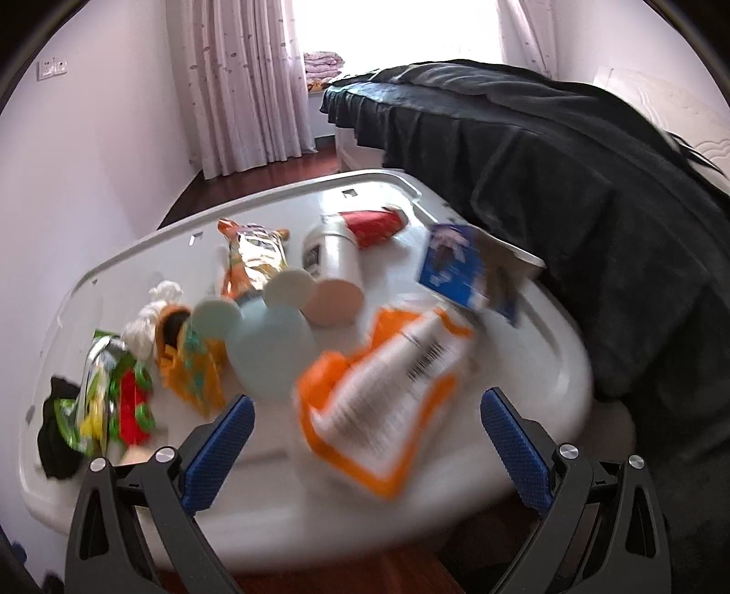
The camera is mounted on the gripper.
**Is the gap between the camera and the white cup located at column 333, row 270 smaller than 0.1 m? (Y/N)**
N

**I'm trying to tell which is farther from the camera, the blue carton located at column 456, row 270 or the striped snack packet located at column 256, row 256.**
the striped snack packet

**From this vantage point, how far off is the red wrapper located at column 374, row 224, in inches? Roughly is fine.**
10 in

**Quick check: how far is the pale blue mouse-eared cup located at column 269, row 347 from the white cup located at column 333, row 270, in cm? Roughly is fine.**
7 cm

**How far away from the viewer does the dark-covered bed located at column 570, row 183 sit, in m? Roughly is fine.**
0.18 m

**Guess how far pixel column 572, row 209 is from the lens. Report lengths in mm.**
188 mm

